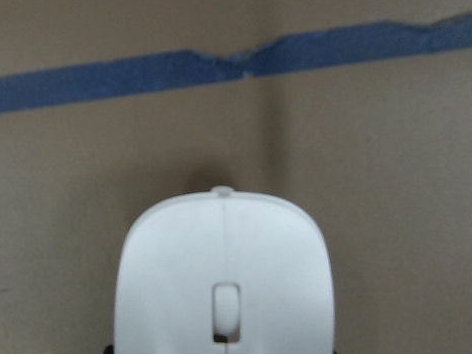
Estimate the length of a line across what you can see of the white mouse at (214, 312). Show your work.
Physical size ≈ 6.1 cm
Opposite edges: (115, 312), (333, 312)
Size in pixels = 333 - 115 = 218 px
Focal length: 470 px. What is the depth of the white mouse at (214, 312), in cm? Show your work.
Depth = focal length · physical size / size in pixels = 470 · 6.1 / 218 = 13.2 cm
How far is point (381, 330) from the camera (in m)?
0.161
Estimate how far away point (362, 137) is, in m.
0.137
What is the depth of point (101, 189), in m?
0.141
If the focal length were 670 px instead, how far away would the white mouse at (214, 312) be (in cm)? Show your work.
Depth = focal length · physical size / size in pixels = 670 · 6.1 / 218 = 18.7 cm
